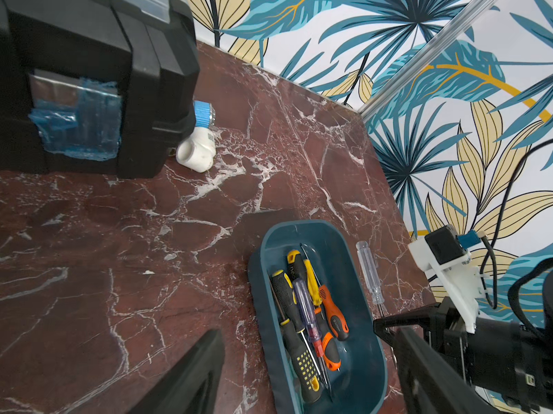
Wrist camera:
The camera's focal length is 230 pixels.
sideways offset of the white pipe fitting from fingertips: 147 mm left
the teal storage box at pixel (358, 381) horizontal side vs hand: right
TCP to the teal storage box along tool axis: 134 mm
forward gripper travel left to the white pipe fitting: 237 mm
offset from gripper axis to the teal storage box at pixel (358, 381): 74 mm right, 285 mm down
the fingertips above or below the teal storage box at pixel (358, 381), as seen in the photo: above
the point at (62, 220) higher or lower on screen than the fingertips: higher
